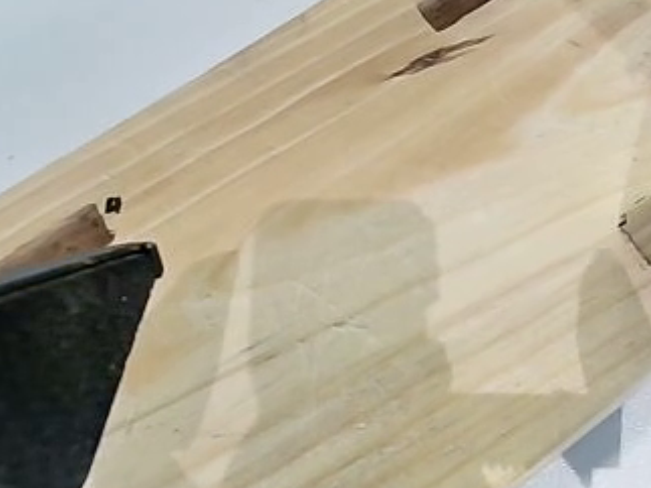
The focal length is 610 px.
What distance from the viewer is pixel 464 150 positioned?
0.155 m

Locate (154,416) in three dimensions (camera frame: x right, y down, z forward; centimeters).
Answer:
(-3.7, 3.9, 14.9)

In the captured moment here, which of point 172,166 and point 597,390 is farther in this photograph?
point 172,166

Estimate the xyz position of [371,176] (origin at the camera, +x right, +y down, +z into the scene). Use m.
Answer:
(0.012, -0.018, 0.159)

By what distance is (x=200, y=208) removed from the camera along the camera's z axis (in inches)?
6.61

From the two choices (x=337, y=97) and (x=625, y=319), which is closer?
(x=625, y=319)

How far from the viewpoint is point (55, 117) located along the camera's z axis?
225 millimetres

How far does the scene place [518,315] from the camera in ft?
0.448

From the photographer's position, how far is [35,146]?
22.3 centimetres

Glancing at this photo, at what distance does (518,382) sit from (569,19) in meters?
0.102

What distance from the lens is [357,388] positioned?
0.458ft

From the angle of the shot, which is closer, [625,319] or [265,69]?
[625,319]

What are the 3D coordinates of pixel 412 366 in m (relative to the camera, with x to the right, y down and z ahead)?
(0.020, 0.028, 0.138)

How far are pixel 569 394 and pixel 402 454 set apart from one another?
0.039 metres

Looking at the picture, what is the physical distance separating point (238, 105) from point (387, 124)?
0.043m

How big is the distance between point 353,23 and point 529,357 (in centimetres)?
10.9

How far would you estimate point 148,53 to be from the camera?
0.226 metres

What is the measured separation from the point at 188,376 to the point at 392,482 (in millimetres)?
53

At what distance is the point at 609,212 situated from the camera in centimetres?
13.9

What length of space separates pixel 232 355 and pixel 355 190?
0.164 feet

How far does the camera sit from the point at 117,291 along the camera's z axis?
95mm
